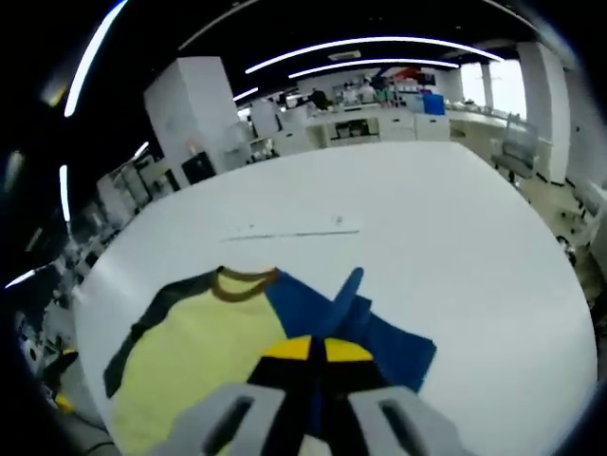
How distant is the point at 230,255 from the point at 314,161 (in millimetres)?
490

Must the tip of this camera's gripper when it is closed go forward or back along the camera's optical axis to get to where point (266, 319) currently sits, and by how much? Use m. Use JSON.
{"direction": "forward", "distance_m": 0.113}

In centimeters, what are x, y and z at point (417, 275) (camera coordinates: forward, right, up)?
(24.2, 14.1, -4.1)

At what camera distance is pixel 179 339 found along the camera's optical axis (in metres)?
0.230

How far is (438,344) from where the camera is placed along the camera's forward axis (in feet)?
0.544

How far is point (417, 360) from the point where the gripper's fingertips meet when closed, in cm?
10.1

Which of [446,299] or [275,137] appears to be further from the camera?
[275,137]

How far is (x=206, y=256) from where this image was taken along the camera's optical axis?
1.334ft

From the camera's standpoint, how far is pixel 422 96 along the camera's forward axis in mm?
1484

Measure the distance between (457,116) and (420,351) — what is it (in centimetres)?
258.0

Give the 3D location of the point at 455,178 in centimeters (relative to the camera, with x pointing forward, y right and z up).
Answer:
(40.4, 37.3, 17.3)

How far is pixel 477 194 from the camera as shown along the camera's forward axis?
335 millimetres

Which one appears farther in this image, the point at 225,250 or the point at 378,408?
the point at 225,250

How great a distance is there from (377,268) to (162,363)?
366 millimetres

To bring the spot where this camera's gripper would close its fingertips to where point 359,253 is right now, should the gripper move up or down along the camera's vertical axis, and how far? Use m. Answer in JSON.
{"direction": "up", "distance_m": 0.042}

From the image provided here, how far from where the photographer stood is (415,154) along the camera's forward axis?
0.570 meters

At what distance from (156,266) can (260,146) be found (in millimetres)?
2794

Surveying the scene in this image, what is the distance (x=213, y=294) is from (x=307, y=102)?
5501mm

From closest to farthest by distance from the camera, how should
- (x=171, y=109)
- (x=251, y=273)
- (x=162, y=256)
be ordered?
(x=251, y=273) < (x=162, y=256) < (x=171, y=109)

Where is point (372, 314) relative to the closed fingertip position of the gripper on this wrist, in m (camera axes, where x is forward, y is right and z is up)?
(0.090, 0.058, -0.028)

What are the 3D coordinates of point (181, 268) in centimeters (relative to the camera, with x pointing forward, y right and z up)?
(39.6, -31.1, -5.7)

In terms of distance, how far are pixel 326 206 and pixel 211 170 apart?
2.497 m

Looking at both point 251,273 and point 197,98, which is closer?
point 251,273

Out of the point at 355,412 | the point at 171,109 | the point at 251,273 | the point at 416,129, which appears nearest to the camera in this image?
the point at 355,412

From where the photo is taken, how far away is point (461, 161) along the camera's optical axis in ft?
1.547

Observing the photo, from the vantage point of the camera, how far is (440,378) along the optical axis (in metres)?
0.137

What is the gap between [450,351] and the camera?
0.504ft
